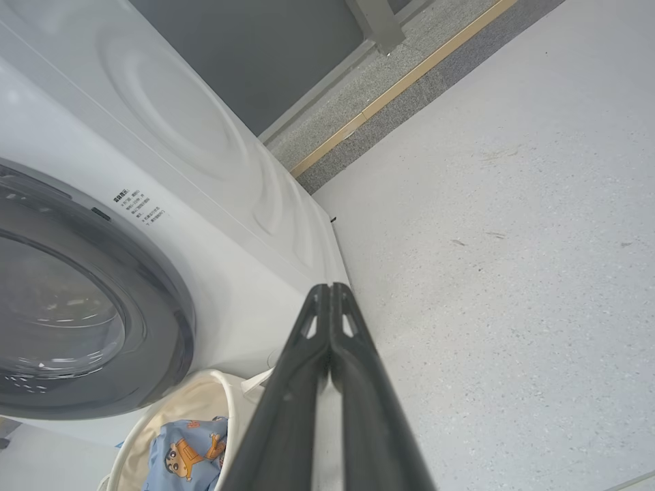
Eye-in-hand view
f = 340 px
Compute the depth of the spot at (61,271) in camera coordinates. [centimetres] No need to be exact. Roughly 42cm.
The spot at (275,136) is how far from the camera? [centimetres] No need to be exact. Roughly 127cm.
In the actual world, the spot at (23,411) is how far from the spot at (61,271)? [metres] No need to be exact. Roughly 0.32m.
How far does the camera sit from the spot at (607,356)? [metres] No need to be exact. Roughly 0.41m.
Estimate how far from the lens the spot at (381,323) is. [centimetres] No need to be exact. Roughly 66cm.
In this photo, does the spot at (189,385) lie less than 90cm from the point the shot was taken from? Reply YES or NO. YES.
